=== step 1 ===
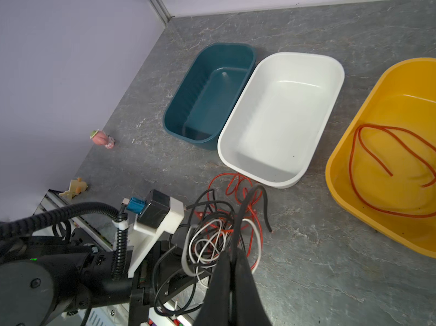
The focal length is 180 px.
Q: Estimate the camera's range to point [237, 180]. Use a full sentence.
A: Relative to the camera, point [237, 180] sits at a depth of 14.6 inches.
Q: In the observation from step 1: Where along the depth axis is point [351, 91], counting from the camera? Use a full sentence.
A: From where the picture was taken, point [351, 91] is about 13.1 inches away.
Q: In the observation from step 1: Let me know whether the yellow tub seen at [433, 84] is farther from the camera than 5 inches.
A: Yes.
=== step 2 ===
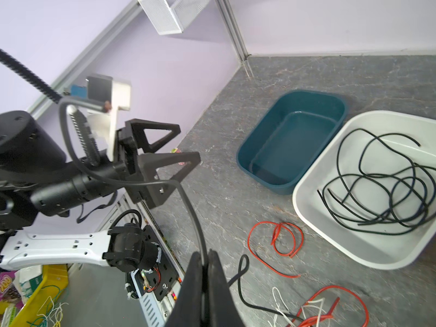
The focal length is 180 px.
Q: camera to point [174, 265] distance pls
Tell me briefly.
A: Point [174, 265] sits 18.6 inches from the camera.
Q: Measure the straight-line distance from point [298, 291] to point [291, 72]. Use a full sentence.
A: The actual distance between point [298, 291] and point [291, 72] is close to 22.5 inches.
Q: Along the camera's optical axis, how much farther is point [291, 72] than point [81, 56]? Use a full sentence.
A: Point [291, 72] sits deeper in the scene than point [81, 56], by 6.2 inches.
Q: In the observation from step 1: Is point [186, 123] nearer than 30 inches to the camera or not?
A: Yes.
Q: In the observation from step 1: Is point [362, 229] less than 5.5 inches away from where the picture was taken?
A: No.
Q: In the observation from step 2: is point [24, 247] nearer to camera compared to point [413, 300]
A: No.
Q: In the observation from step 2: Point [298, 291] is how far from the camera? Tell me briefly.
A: The depth of point [298, 291] is 13.4 inches.
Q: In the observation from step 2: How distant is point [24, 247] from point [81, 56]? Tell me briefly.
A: Straight-line distance, point [81, 56] to point [24, 247]: 17.7 inches.
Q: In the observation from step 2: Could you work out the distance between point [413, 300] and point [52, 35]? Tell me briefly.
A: The 3D distance between point [413, 300] and point [52, 35] comes to 33.9 inches.
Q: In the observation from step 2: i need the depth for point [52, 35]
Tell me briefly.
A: Point [52, 35] appears at a camera distance of 16.9 inches.
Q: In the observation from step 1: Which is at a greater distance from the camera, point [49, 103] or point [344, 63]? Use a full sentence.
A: Of point [49, 103] and point [344, 63], the camera is farther from point [49, 103].
